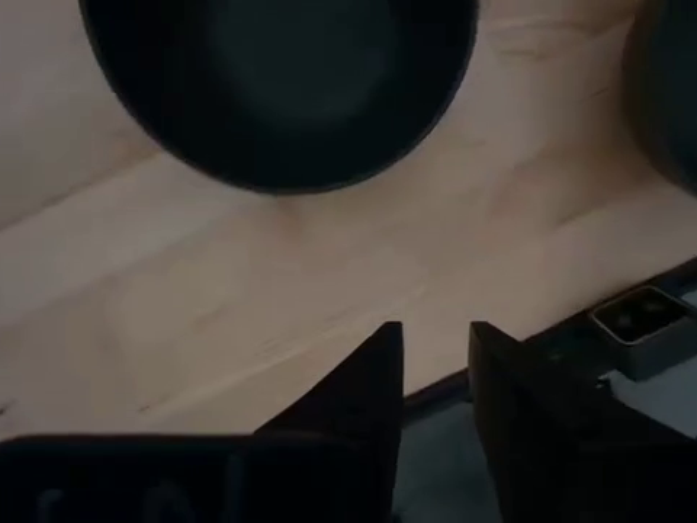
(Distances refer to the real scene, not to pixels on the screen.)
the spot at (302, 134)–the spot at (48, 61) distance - 14 centimeters
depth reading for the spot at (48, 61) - 26 centimeters
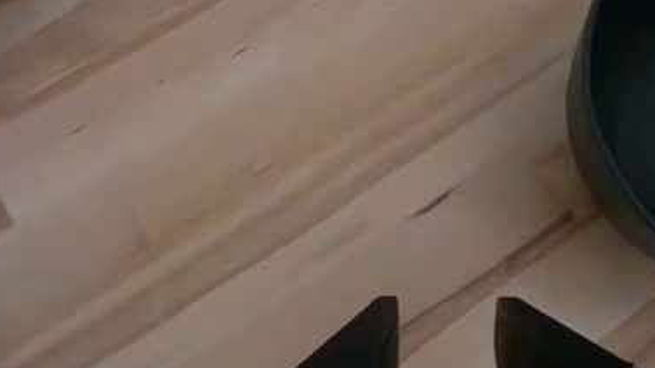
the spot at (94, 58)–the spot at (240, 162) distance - 8 centimeters
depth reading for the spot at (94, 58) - 27 centimeters
